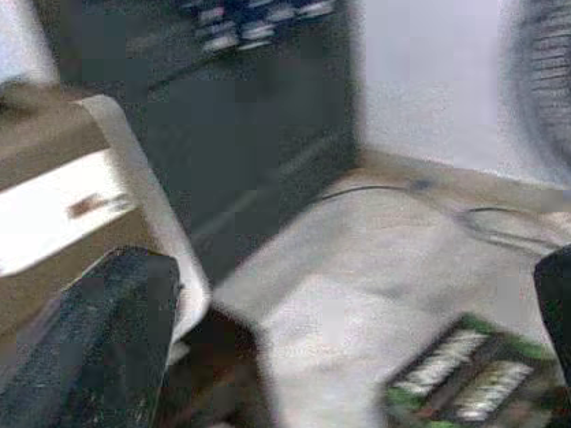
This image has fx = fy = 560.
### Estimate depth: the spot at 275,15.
40.7 inches.

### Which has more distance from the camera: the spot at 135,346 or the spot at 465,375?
The spot at 465,375.

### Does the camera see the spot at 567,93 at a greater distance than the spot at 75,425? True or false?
True.

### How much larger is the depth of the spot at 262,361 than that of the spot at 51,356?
20.6 inches.

